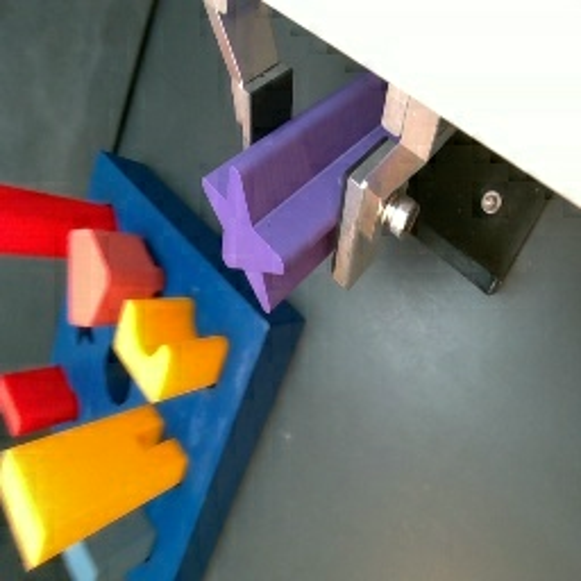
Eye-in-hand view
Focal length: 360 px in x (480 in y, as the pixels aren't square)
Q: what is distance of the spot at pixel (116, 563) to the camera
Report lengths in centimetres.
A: Looks like 26.4 centimetres.
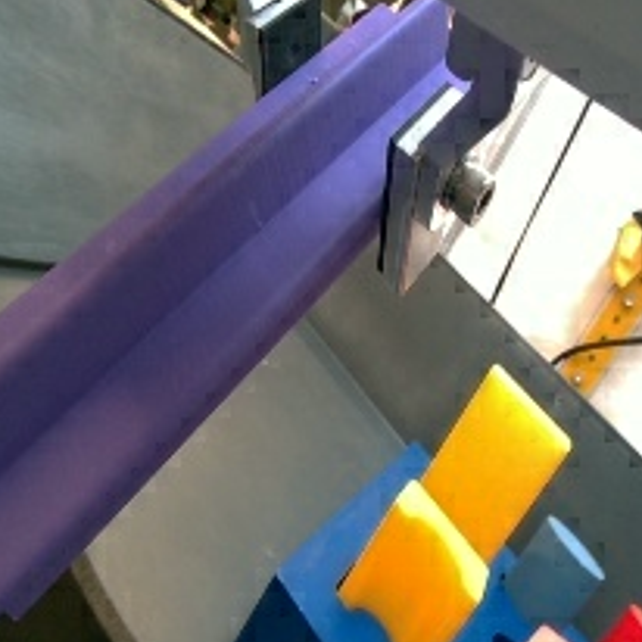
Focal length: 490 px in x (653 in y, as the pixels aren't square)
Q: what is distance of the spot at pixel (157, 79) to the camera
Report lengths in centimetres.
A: Looks like 45.9 centimetres.
